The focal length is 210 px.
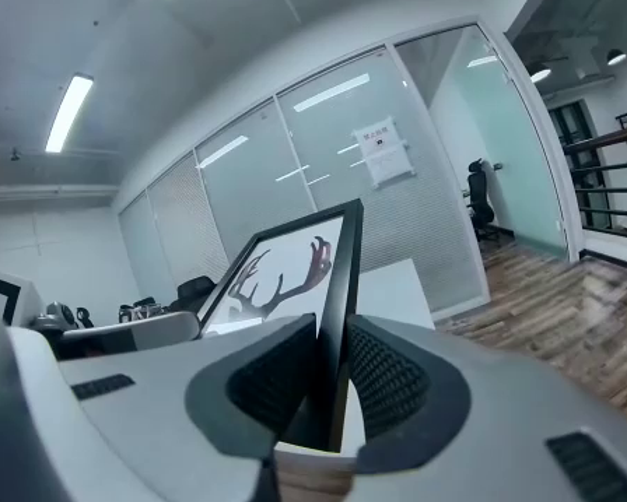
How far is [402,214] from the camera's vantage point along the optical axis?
153.0 cm

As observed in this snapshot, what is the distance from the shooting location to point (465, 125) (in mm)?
2029

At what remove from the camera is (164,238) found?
2.54 meters

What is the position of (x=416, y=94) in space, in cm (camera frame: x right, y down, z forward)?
(79.7, -120.6, 124.2)

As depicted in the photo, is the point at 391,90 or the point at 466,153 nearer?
the point at 391,90

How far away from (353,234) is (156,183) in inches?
127.36

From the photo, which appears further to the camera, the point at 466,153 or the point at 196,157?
the point at 466,153

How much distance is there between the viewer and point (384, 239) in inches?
63.97

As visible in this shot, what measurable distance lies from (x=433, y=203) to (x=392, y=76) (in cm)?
109.9

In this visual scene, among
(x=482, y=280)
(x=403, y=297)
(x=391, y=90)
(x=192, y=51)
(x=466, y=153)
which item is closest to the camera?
(x=403, y=297)

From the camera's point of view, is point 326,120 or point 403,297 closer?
point 403,297

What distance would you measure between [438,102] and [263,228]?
9.418 feet

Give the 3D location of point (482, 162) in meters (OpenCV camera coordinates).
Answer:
(2.212, -1.091, 2.097)

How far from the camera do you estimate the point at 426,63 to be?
1192 millimetres

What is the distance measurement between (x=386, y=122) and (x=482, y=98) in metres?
1.29

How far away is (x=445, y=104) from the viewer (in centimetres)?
209.2

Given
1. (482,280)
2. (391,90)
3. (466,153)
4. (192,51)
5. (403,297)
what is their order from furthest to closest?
(466,153) → (192,51) → (482,280) → (391,90) → (403,297)

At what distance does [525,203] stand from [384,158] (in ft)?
5.55

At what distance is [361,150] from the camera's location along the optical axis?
4.934 ft

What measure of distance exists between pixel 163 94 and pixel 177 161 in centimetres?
97.4

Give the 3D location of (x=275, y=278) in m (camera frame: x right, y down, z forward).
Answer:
(-0.030, 0.022, 0.164)

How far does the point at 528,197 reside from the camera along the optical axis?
1457 mm

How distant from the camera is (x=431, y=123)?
1.27 metres
